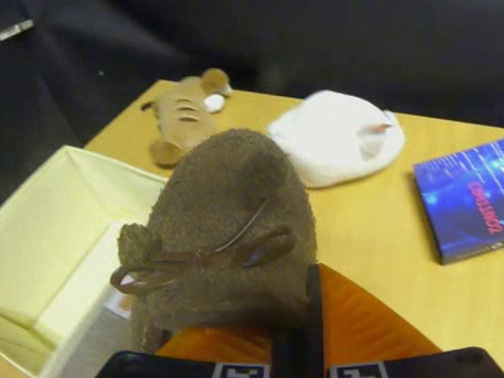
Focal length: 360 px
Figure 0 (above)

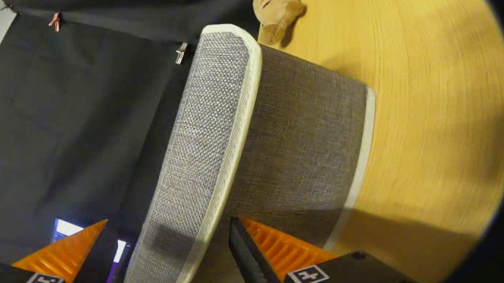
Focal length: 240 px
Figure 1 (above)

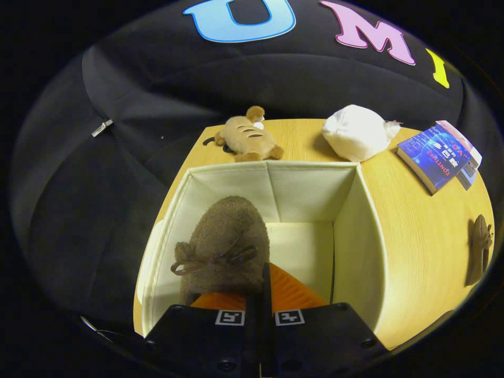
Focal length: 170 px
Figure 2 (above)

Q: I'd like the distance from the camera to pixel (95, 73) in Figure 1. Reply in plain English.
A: It's 832 mm away.
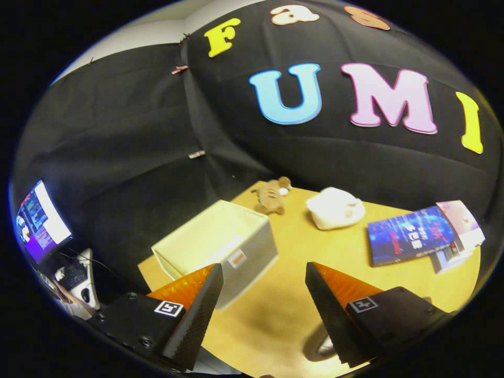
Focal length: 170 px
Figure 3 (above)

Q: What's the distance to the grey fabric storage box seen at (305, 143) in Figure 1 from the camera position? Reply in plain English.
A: 168 mm from the camera.
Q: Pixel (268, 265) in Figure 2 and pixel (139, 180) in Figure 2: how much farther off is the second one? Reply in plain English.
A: 511 mm more distance.
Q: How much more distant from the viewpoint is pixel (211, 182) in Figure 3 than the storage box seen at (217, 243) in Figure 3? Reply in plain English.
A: Close to 573 mm.
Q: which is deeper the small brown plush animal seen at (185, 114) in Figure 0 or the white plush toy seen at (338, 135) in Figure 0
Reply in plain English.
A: I'd go with the small brown plush animal.
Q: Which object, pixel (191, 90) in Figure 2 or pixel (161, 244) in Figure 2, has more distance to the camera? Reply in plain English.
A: Pixel (191, 90) in Figure 2 lies farther out.
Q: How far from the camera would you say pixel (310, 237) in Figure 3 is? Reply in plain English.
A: 496 mm or so.
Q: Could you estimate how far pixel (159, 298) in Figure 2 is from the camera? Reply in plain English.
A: That's 119 mm.
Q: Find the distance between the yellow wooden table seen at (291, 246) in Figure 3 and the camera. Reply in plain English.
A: It's roughly 476 mm from the lens.
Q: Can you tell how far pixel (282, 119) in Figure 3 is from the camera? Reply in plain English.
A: About 706 mm.
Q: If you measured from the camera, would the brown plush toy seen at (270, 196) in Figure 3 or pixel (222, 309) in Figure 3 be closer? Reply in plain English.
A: Should be pixel (222, 309) in Figure 3.
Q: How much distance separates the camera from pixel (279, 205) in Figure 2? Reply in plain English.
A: Approximately 240 mm.
